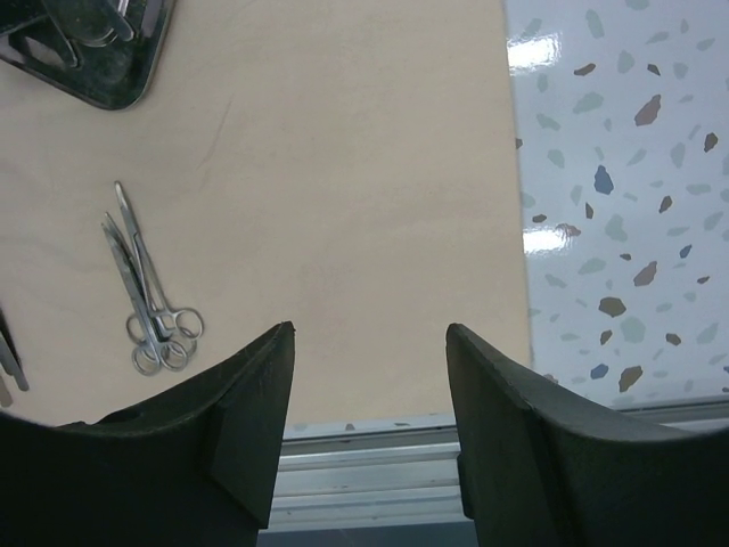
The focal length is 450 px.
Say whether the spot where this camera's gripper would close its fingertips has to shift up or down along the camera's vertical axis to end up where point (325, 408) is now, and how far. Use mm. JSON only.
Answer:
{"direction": "down", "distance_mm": 96}

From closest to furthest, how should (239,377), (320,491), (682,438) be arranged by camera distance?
1. (682,438)
2. (239,377)
3. (320,491)

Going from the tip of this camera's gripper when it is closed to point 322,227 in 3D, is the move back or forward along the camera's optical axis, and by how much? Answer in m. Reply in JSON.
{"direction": "forward", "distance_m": 0.198}

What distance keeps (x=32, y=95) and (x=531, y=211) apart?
15.25 inches

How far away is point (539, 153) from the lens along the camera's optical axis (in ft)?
1.052

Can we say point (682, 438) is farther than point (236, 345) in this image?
No

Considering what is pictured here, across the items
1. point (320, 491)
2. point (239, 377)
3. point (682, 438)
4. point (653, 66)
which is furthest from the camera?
point (320, 491)

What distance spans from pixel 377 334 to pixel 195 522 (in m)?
0.303

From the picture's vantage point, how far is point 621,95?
305 millimetres

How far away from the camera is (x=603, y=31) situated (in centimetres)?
29.4

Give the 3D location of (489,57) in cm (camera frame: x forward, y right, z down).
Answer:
(30.4, 7.9, -15.2)

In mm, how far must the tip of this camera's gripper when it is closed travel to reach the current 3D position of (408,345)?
228

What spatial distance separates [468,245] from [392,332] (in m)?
0.094

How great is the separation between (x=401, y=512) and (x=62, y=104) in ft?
1.484

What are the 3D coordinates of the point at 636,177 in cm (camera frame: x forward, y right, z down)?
(32.0, 18.9, -7.4)

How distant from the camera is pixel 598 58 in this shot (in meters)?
0.299

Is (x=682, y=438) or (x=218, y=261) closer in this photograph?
(x=682, y=438)

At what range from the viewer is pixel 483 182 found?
1.077 ft

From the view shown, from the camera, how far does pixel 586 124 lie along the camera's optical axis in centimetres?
31.2

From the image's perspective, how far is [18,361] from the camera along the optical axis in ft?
1.354

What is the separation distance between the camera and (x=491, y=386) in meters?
0.093

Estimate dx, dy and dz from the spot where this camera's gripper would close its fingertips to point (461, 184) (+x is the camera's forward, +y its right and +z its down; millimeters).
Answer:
(181, 66, -89)

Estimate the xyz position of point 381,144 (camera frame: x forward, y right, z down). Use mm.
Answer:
(326, 5, -99)

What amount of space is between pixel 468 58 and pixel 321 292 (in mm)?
203

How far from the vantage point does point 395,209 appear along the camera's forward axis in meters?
0.339

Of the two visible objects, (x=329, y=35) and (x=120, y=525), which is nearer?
(x=120, y=525)

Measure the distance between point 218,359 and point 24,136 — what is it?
0.232 meters
